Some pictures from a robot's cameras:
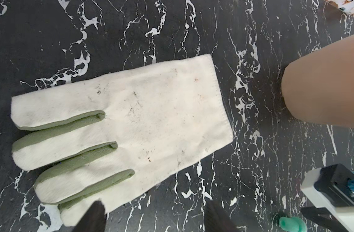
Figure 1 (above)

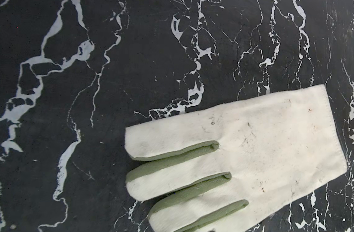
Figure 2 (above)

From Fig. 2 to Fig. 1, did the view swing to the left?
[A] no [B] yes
A
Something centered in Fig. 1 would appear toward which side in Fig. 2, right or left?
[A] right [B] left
A
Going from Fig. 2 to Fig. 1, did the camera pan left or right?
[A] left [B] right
B
